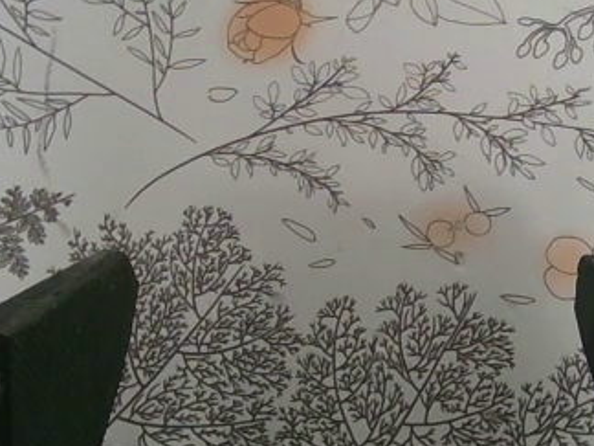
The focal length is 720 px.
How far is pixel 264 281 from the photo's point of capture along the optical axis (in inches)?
6.70

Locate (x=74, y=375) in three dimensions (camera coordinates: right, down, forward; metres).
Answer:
(-0.035, 0.024, 0.118)

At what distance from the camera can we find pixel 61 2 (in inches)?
7.32

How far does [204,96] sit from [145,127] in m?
0.016

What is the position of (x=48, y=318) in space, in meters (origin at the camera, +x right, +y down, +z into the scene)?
(-0.036, 0.014, 0.108)

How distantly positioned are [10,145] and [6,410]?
0.101m

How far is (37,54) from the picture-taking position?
18.4 centimetres

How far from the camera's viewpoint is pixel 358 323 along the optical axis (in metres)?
0.167

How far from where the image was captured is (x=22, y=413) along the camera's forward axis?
3.93 inches

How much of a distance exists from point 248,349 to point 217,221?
3.1cm

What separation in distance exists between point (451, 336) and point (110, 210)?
0.086 meters

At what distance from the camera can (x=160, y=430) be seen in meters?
0.166

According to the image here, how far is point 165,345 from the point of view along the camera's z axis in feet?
0.556

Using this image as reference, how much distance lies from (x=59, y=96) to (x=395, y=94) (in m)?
0.084

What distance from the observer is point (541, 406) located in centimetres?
16.1

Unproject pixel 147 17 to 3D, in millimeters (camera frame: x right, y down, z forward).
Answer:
(-38, -53, 184)

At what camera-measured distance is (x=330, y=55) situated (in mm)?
178

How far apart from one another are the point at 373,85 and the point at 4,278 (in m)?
0.100
